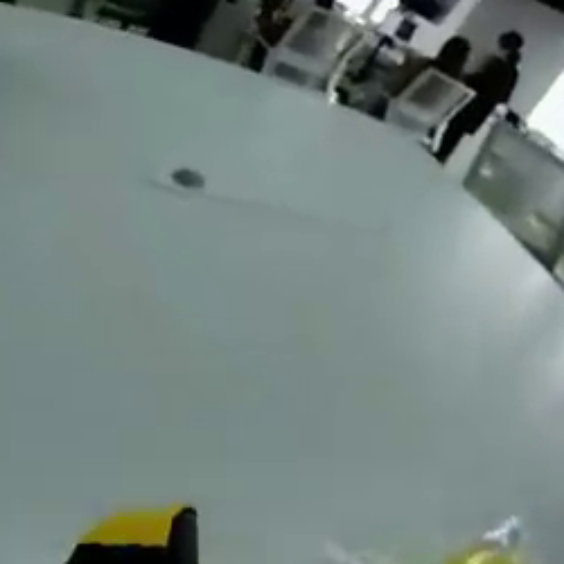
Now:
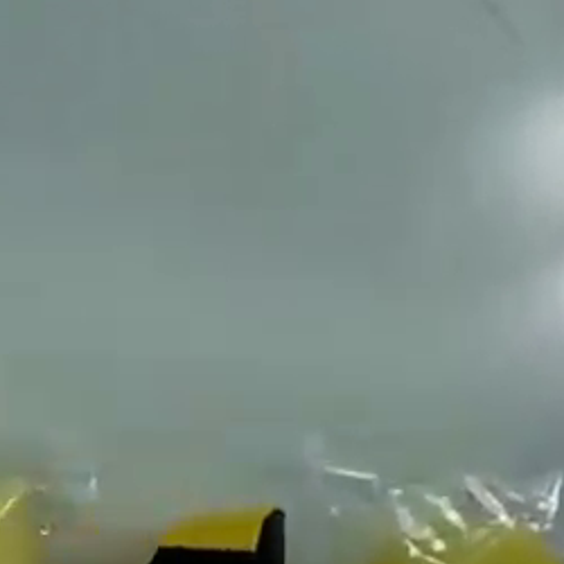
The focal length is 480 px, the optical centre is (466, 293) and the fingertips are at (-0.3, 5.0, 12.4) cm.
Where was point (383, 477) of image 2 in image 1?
[393, 549]
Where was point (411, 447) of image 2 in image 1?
[403, 528]
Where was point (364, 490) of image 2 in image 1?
[379, 560]
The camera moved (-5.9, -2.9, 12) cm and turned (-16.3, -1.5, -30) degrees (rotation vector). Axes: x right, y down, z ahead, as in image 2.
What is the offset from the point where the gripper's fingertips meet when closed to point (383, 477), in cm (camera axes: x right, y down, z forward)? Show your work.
Match in image 1: (393, 549)
Lens distortion: too large to triangulate
Depth ~ 16.3 cm
Right of the camera ~ -3.0 cm
Down from the camera ~ 6.6 cm
From the fingertips = (right, down, depth) - fingertips = (-3.0, 6.6, 16.3) - (-0.3, 5.0, 12.4) = (-2.7, 1.6, 3.9) cm
Between the fingers? no
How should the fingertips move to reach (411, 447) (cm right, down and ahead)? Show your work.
Match in image 1: (403, 528)
Lens distortion: too large to triangulate
Depth ~ 17.9 cm
Right of the camera ~ -2.1 cm
Down from the camera ~ 6.0 cm
From the fingertips = (right, down, depth) - fingertips = (-2.1, 6.0, 17.9) - (-0.3, 5.0, 12.4) = (-1.8, 1.0, 5.5) cm
Between the fingers? no
